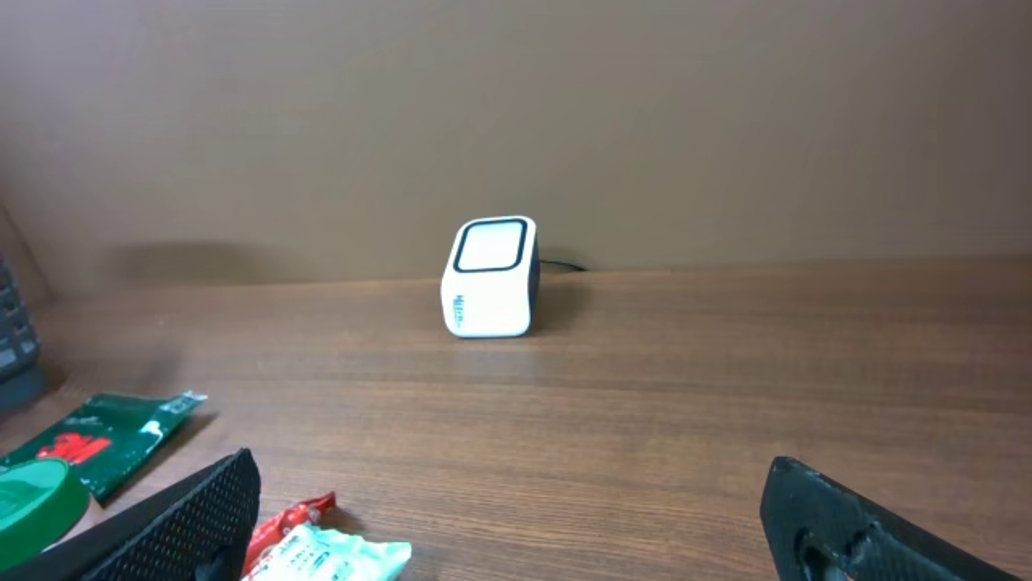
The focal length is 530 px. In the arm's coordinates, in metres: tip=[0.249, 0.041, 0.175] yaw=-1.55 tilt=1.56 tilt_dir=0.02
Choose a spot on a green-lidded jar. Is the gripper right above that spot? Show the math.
Green-lidded jar: pixel (49, 505)
Going straight down, the gripper lands: below the picture
Offset right in the picture ≈ -0.267 m
Offset up in the picture ≈ 0.131 m
Picture right, in the arm's axes = (cos(yaw), sin(yaw)) = (cos(-1.55), sin(-1.55)) = (0.021, -1.000)
Picture up, in the arm's axes = (-sin(yaw), cos(yaw)) = (1.000, 0.021)
Move = offset right × picture right + offset up × picture up = -0.267 × (0.021, -1.000) + 0.131 × (1.000, 0.021) = (0.125, 0.270) m
New position = tip + move = (0.249, 0.041) + (0.125, 0.270) = (0.374, 0.311) m
Length of the move = √(0.125² + 0.270²) = 0.298 m
Lined up (within 0.02 m)? 0.298 ≥ 0.02, so no
